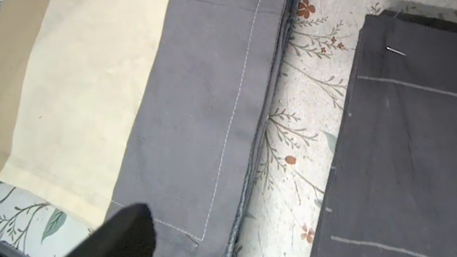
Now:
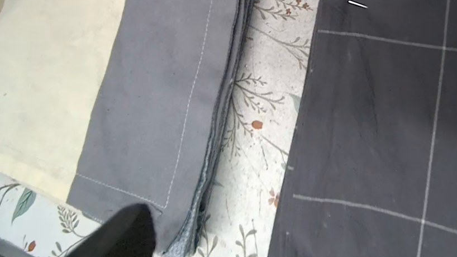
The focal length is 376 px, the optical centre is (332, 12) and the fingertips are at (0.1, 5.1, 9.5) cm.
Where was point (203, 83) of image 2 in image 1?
[241, 119]
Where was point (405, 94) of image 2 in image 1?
[441, 143]
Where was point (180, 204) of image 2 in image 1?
[217, 238]
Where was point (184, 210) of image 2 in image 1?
[221, 244]
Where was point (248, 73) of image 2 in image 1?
[282, 108]
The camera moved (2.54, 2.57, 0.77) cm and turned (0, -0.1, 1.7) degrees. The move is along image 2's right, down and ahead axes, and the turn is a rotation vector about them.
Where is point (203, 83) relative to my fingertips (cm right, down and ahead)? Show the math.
In image 1: (241, 119)
Lens distortion: small
With the camera's turn undone = (241, 119) rotated by (0, 0.1, -1.7) degrees = (245, 122)
Disparity in x = 245 - 203 = 42 px
Pixels from centre = 245 - 332 = -87 px
Depth = (focal length * move right - pixels from centre * move ahead) / disparity = (376 * 2.54 - (-87) * 0.77) / 42 = (955.04 - (-66.99)) / 42 = 1022.03 / 42 = 24.3 cm
Right of the camera ~ -8.3 cm
Down from the camera ~ 4.3 cm
Offset = (right, down, depth) - fingertips = (-8.3, 4.3, 24.3) - (0.1, 5.1, 9.5) = (-8.4, -0.8, 14.8) cm
Between the fingers? no
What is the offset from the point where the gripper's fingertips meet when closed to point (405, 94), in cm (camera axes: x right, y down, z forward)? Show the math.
In image 1: (441, 143)
Lens distortion: small, but non-square pixels can throw off triangulation
Depth ~ 21.0 cm
Right of the camera ~ 4.1 cm
Down from the camera ~ 4.3 cm
Offset = (right, down, depth) - fingertips = (4.1, 4.3, 21.0) - (0.1, 5.1, 9.5) = (4.0, -0.8, 11.5) cm
Between the fingers? no
